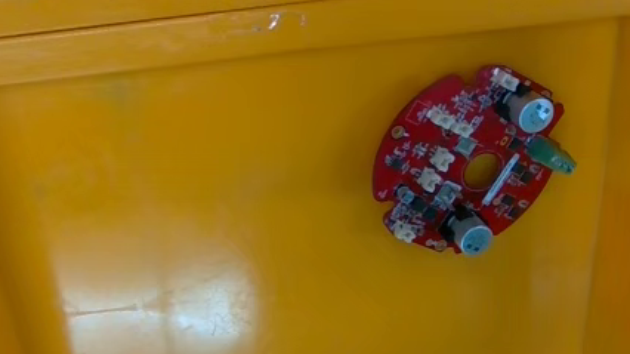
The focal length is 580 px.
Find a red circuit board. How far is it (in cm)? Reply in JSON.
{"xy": [473, 120], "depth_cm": 25.3}
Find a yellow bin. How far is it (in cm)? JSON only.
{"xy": [170, 2], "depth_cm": 18.1}
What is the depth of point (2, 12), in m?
0.181
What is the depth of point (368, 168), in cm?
27.2
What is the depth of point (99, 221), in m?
0.277
